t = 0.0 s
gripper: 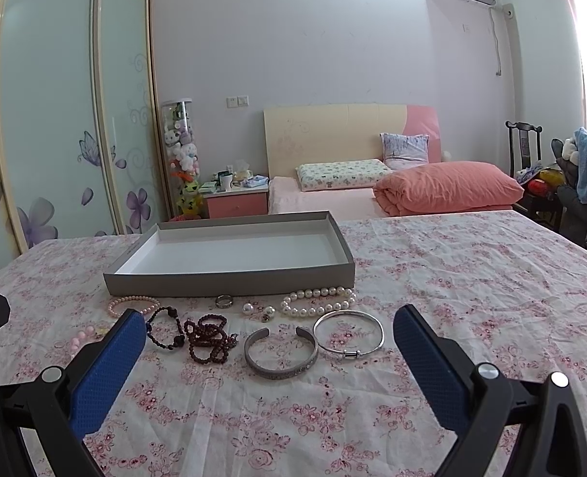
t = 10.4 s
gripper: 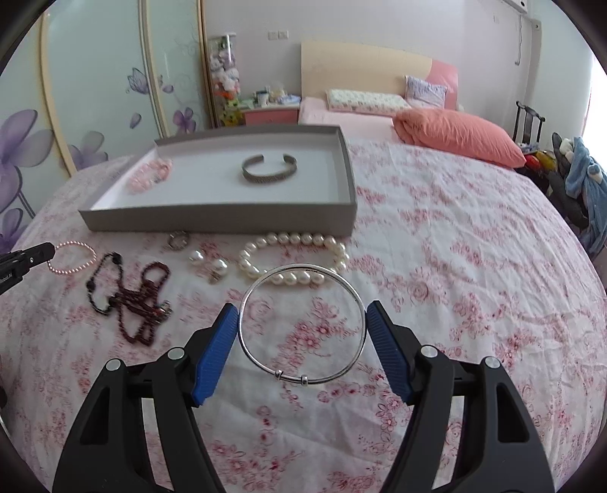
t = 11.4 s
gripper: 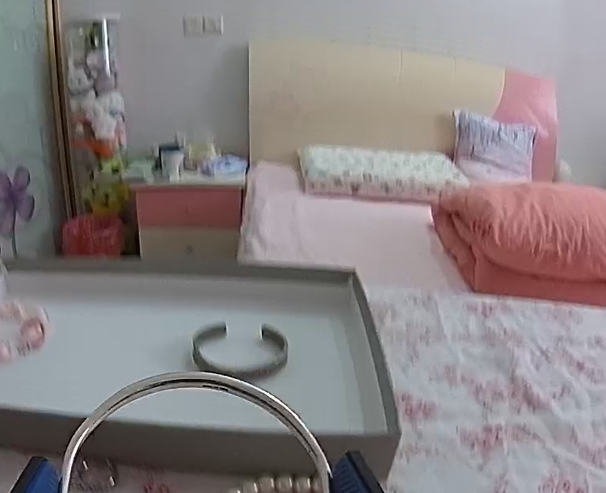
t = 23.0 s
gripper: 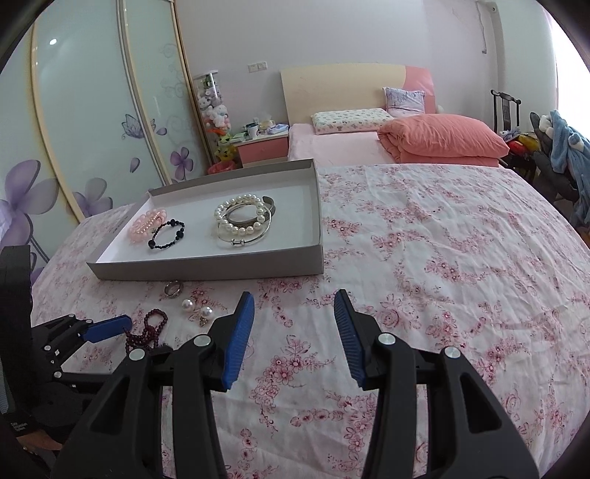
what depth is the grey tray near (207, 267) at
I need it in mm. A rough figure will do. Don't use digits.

one hundred ninety-nine millimetres

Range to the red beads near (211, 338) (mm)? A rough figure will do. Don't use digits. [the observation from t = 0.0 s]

two hundred eighty millimetres

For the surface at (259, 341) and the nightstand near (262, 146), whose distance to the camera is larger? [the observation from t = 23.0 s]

the nightstand near (262, 146)

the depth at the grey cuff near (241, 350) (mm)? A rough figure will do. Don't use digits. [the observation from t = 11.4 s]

three hundred fifty millimetres

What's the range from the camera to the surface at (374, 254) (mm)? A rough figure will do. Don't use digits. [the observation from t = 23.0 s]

two hundred eleven millimetres

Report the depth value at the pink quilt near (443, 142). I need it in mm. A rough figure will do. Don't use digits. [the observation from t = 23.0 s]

eight hundred forty-seven millimetres

